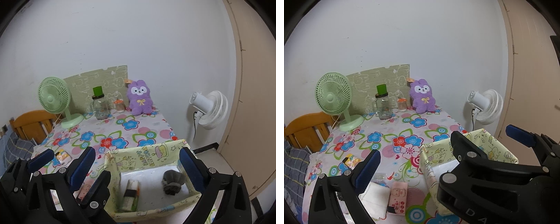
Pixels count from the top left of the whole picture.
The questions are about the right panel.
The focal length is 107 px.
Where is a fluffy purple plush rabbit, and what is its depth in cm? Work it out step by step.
Location: (422, 98)
Edge pixels: (411, 99), (432, 94)
Span in the image = √((432 − 411)² + (99 − 94)²) = 22 px
Physical span ≈ 12.3 cm
Distance from the camera = focal length × physical span / span in the image = 107 × 12.3 / 22 = 59.8 cm
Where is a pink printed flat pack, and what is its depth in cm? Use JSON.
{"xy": [398, 196], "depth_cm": 19.9}
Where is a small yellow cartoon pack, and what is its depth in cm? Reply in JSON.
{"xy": [352, 160], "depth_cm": 27.3}
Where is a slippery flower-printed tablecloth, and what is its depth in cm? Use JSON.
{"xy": [391, 136], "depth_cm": 42.9}
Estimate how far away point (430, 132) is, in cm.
43.8
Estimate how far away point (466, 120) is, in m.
0.949
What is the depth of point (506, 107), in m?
0.931
